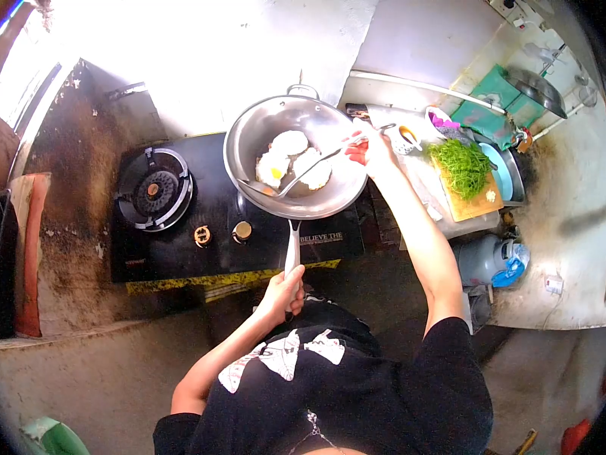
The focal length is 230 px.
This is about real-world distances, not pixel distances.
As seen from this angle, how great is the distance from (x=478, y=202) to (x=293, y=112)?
0.746 metres

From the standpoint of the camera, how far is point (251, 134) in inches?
20.02

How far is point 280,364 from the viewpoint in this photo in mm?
222

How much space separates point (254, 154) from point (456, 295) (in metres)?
0.544

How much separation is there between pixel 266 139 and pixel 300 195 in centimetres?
17.4

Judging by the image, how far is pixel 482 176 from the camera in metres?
0.651

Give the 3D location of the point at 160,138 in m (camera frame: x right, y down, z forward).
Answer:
(-0.529, -0.338, 0.706)

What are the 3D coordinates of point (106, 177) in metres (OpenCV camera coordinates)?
(-0.638, -0.167, 0.546)

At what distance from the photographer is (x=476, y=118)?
2.493 feet

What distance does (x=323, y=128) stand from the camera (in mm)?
553

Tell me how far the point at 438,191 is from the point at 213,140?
0.796m

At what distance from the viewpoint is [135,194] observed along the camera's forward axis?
54.2 cm

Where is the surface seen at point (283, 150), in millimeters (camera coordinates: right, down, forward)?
(-53, -213, 619)

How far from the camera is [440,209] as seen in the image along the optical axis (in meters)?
0.683

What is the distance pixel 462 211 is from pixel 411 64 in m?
0.532

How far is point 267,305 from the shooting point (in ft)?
1.247

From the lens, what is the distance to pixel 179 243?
0.577 m
